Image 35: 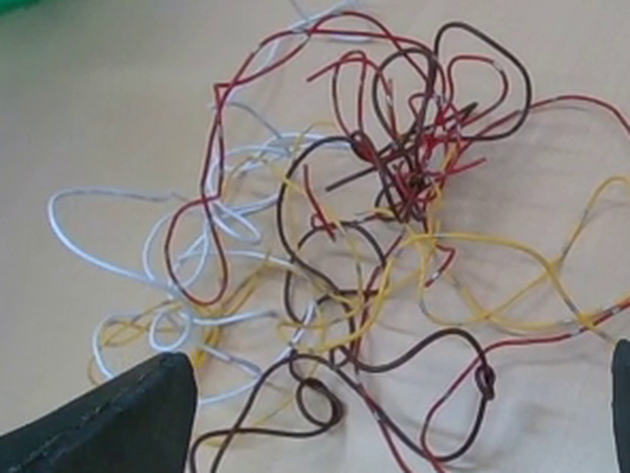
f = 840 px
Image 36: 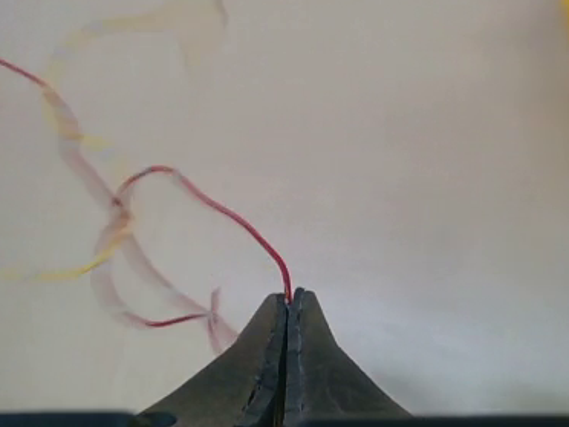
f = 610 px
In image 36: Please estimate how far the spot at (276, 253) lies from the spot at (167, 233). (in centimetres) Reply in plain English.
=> The vector from the spot at (276, 253) to the spot at (167, 233) has a length of 7.6 cm.
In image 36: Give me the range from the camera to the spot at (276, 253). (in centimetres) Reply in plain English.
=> By my estimate, the spot at (276, 253) is 29.9 cm from the camera.
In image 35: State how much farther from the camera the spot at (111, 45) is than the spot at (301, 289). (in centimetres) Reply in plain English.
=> The spot at (111, 45) is farther from the camera than the spot at (301, 289) by 16.9 cm.
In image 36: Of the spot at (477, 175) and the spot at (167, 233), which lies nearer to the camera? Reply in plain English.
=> Out of the spot at (477, 175) and the spot at (167, 233), closest to the camera is the spot at (477, 175).
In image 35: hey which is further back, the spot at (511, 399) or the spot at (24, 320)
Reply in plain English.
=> For the spot at (511, 399) versus the spot at (24, 320), the deeper object is the spot at (24, 320).
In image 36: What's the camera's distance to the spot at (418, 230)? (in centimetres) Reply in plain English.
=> In camera coordinates, the spot at (418, 230) has a depth of 26.2 cm.
